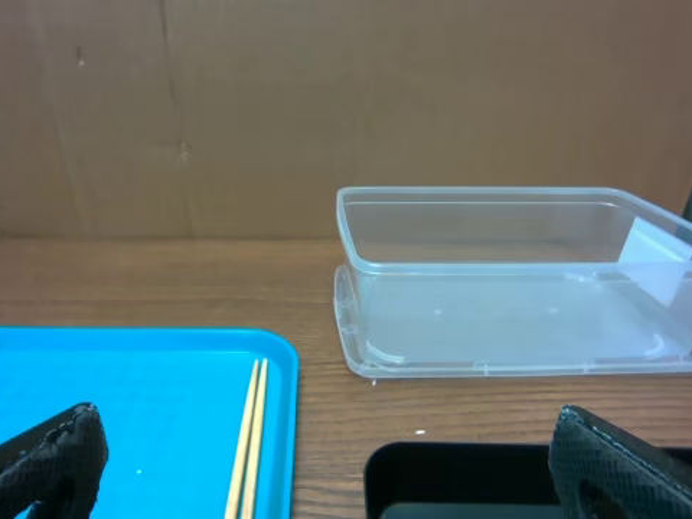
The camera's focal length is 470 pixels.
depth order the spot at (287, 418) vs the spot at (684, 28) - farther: The spot at (684, 28)
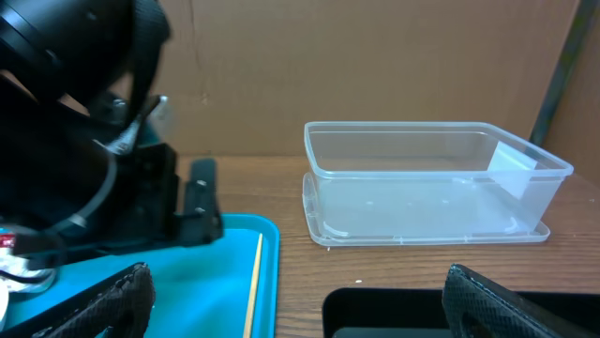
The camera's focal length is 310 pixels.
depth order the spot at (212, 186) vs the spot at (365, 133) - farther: The spot at (365, 133)
